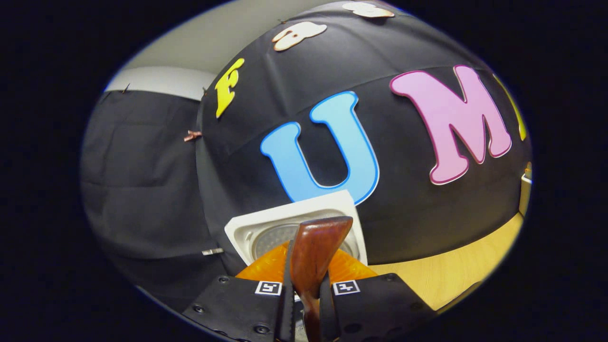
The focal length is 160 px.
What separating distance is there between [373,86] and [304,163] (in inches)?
11.34

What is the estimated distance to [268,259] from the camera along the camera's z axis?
100 mm

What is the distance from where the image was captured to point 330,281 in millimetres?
72

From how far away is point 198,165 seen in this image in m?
0.63

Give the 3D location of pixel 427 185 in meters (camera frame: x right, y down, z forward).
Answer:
(0.293, 0.027, 0.274)

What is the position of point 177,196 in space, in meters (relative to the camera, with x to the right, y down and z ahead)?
(-0.551, 0.100, 0.474)

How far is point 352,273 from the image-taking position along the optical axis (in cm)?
7.9

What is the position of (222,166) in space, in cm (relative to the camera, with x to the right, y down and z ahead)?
(-34.1, -4.2, 55.3)

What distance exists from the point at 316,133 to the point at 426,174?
0.29 m

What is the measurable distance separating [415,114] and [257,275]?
1.320 feet

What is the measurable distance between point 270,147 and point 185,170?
489mm

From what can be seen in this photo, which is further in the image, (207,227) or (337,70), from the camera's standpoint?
(207,227)

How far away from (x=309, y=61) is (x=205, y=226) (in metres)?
0.82

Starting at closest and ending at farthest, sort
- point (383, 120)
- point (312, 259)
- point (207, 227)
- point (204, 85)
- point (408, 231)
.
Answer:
point (312, 259) < point (383, 120) < point (408, 231) < point (207, 227) < point (204, 85)

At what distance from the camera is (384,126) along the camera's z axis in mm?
291

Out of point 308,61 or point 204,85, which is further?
point 204,85

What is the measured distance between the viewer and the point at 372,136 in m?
0.31

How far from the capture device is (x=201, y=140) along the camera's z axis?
24.45 inches

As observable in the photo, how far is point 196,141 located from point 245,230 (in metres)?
0.73

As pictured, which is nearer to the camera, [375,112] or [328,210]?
[328,210]

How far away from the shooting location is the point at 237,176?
514 mm

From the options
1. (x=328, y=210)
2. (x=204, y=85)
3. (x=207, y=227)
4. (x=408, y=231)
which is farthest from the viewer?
(x=204, y=85)

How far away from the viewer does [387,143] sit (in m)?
0.30
